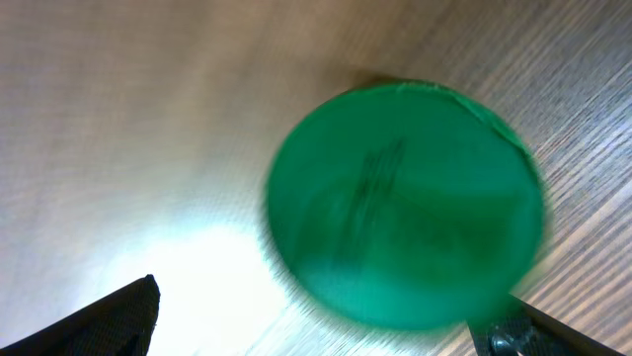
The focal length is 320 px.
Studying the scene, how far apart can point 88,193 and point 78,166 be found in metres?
0.02

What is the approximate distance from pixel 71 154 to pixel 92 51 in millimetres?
69

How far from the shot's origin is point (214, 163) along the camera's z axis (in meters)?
0.18

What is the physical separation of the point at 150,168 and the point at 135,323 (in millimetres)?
130

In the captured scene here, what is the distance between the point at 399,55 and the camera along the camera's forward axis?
0.14m

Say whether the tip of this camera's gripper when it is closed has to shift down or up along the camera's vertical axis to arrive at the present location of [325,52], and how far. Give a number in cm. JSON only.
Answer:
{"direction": "up", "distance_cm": 9.3}

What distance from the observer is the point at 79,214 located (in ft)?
0.72

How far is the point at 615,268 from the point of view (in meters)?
0.15

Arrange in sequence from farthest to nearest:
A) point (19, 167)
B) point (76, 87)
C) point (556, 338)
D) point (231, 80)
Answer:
point (19, 167), point (76, 87), point (231, 80), point (556, 338)

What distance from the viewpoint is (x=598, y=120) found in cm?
13.2

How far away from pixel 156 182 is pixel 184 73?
6.9 cm

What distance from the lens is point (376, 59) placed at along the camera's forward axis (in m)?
0.15

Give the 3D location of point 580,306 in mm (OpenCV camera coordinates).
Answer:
(131, 63, 155)

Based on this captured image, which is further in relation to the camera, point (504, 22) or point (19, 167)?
point (19, 167)

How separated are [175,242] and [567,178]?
0.22 meters

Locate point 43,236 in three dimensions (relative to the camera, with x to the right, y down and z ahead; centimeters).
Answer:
(-19.8, 4.4, 23.4)

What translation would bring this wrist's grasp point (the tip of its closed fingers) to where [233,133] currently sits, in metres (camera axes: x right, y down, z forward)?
(-0.043, -0.058, 0.079)

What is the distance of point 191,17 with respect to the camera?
0.529 ft

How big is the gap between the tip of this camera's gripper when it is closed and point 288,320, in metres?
0.12

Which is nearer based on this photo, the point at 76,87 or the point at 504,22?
the point at 504,22

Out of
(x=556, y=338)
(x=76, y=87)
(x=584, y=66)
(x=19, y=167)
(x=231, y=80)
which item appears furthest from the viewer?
(x=19, y=167)

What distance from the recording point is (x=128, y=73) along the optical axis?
179 mm

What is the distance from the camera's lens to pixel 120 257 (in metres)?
0.22

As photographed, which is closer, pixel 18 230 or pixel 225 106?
pixel 225 106

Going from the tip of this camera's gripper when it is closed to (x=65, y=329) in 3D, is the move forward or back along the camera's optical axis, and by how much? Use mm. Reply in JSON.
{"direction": "back", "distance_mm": 32}

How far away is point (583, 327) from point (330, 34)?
0.19 metres

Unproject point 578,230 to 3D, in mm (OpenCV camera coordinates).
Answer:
(122, 25, 146)
